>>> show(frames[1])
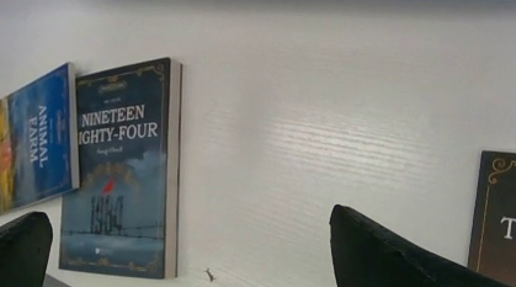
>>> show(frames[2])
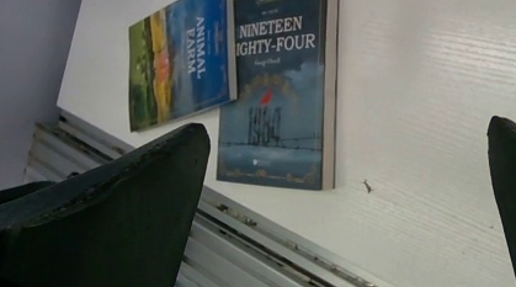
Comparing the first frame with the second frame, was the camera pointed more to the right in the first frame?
Yes.
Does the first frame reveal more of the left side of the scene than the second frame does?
No.
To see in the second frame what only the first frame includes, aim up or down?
Up.
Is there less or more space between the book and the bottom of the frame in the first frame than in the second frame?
Less.
